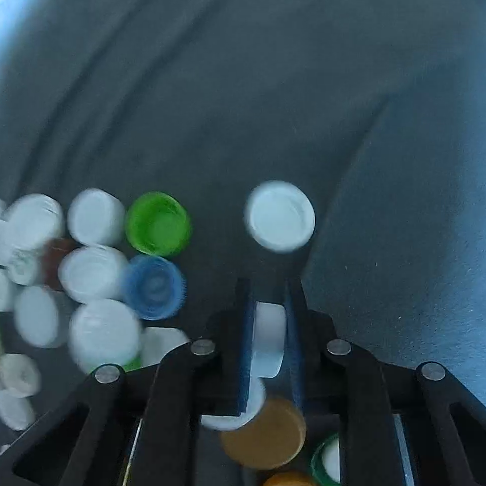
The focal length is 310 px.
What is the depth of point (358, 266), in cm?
14.2
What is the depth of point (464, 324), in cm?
12.9
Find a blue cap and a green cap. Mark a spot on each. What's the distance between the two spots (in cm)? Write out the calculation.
Blue cap: pixel (152, 280), depth ~ 14.4 cm
Green cap: pixel (158, 223), depth ~ 15.4 cm
Difference in the image plane ~ 2.8 cm
Depth difference = 15.4 - 14.4 = 1.0 cm
Total distance = sqrt(difference in the image plane**2 + depth difference**2) = sqrt(2.8**2 + 1.0**2) = 3.0 cm
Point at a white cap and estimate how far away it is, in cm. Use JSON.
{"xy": [96, 214], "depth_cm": 15.2}
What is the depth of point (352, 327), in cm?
13.6
